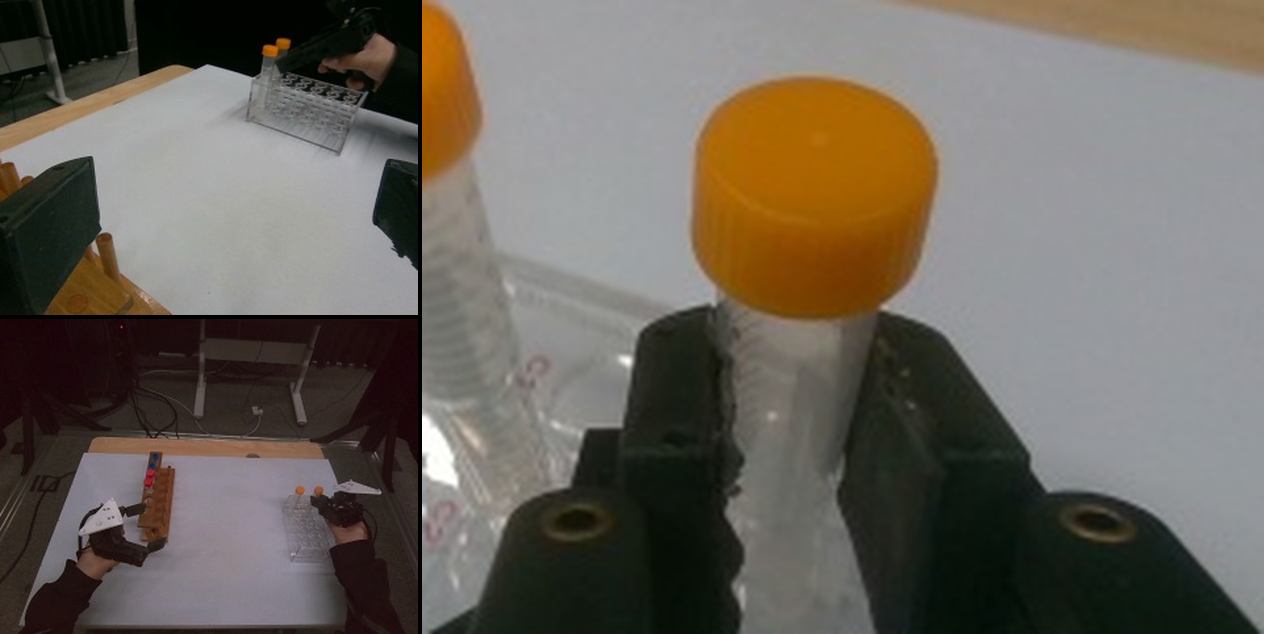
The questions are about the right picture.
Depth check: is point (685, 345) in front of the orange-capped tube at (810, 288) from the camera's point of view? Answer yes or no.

no

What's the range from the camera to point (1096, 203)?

roughly 25 centimeters

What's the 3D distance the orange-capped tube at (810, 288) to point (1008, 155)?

roughly 21 centimeters

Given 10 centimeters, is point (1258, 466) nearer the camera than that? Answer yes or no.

no

